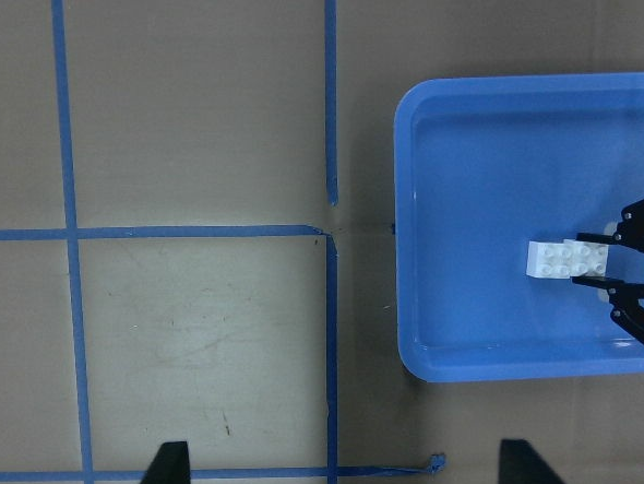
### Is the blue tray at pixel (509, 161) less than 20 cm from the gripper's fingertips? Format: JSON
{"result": false}

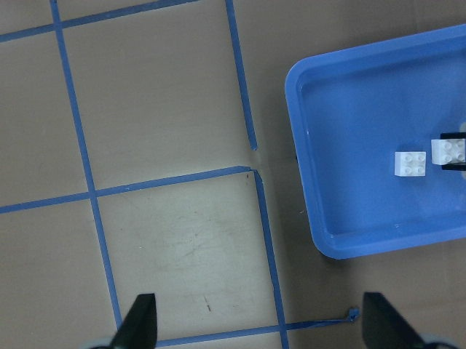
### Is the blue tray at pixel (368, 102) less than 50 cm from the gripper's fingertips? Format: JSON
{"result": true}

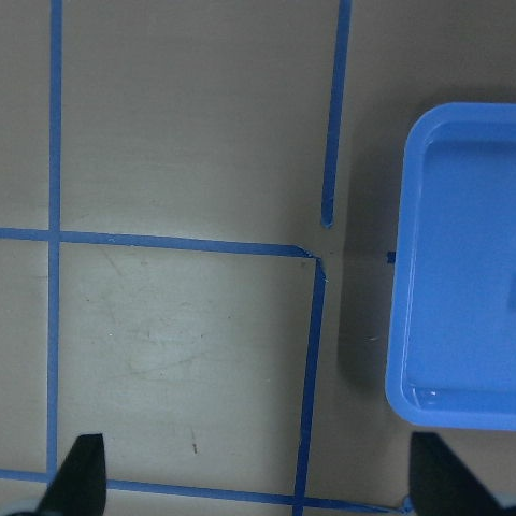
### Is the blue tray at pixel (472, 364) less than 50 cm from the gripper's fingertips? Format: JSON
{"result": true}

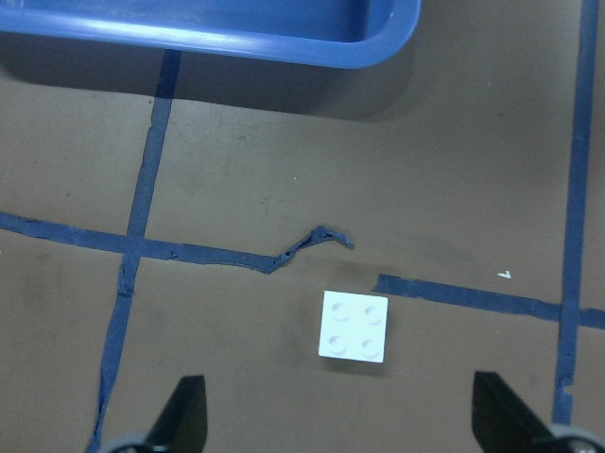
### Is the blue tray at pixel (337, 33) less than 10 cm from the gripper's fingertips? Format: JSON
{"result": false}

